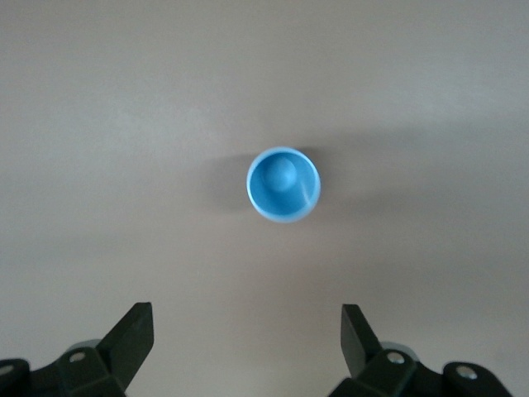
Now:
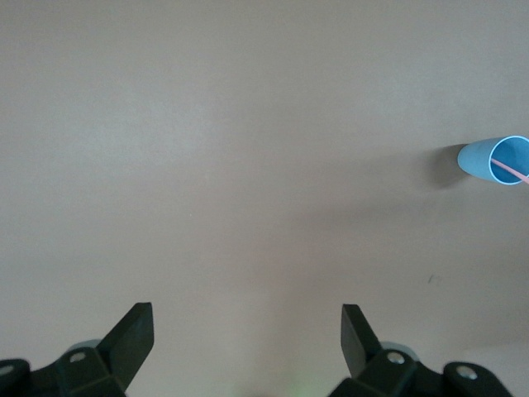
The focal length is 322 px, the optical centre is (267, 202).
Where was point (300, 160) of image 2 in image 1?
[345, 207]
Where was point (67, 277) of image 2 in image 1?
[38, 343]
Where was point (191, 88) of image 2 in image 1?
[204, 108]
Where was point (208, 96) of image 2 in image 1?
[227, 119]
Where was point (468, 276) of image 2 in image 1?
out of view
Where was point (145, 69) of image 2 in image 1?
[142, 81]
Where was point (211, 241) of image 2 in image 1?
[224, 305]
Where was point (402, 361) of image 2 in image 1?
on the gripper
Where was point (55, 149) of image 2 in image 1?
[22, 183]
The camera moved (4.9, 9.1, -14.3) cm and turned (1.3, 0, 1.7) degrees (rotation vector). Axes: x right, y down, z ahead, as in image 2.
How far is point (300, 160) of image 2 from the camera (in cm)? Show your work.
Match in image 1: (345, 207)
Lens distortion: small
With the camera's turn undone = (345, 207) rotated by (-1.3, 0, -1.7) degrees = (345, 212)
Parallax in y = 212 - 160 = 52 px
Pixels from centre = 212 - 202 = 10 px
Depth = (focal length * move down - pixels from centre * move ahead) / parallax = (322 * 9.1 - 10 * (-14.3)) / 52 = (2930.2 - (-143)) / 52 = 3073.2 / 52 = 59.1 cm
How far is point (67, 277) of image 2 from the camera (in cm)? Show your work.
Match in image 1: (38, 343)
Lens distortion: small
With the camera's turn undone = (38, 343) rotated by (-1.3, 0, -1.7) degrees = (40, 359)
Parallax in y = 359 - 277 = 82 px
Pixels from centre = 359 - 202 = 157 px
Depth = (focal length * move down - pixels from centre * move ahead) / parallax = (322 * 9.1 - 157 * (-14.3)) / 82 = (2930.2 - (-2245.1)) / 82 = 5175.3 / 82 = 63.1 cm
